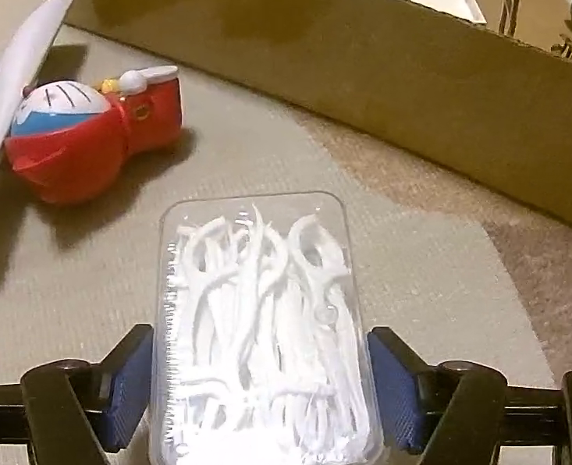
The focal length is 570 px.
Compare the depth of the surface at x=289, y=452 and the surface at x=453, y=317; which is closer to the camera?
surface at x=289, y=452
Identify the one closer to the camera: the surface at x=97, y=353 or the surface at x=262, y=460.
surface at x=262, y=460
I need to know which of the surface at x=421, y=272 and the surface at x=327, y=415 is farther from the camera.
surface at x=421, y=272
